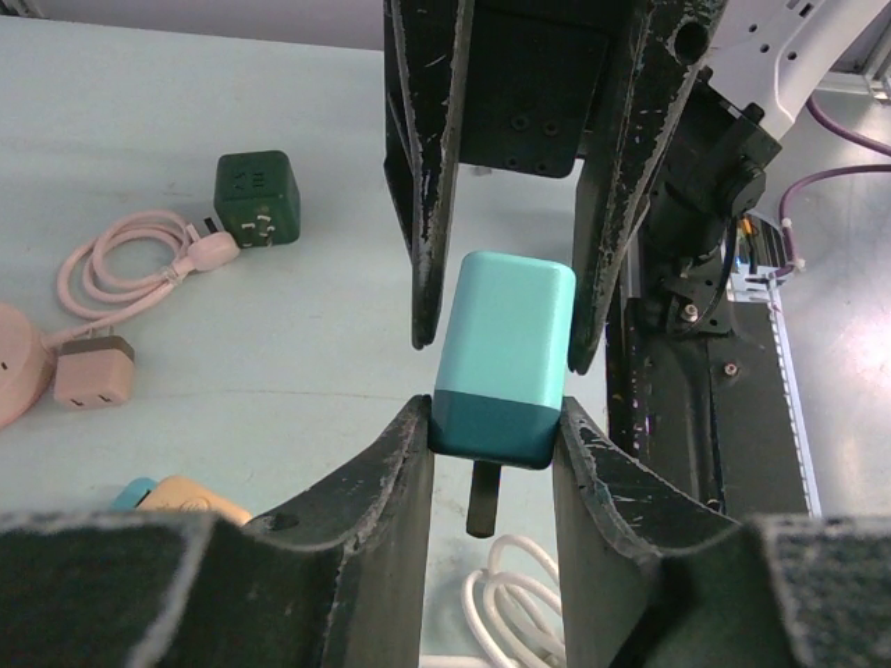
Prompt: Moving the teal plug block located at [503, 361] only sideways to close the gap with the dark green cube socket located at [256, 194], does it go right or left?
[A] left [B] right
Response: A

Prompt: Raising the minimum range of a depth filter until one of the dark green cube socket located at [256, 194] or the teal plug block located at [503, 361] is dropped, which goes first?
[A] the teal plug block [B] the dark green cube socket
Response: A

Prompt: Does a band rising from the image's bottom edge touch the teal plug block located at [503, 361] before it touches the dark green cube socket located at [256, 194]?
[A] no [B] yes
Response: B

Prompt: In a top-to-bottom list of what's in the photo, would the dark green cube socket located at [256, 194] be placed ahead of the teal plug block located at [503, 361]?
[A] yes [B] no
Response: A

Prompt: If the aim is to nudge the dark green cube socket located at [256, 194] so it ends up nearer the teal plug block located at [503, 361], should the gripper contact the dark green cube socket located at [256, 194] on its right or left side from the camera's perspective?
[A] right [B] left
Response: B

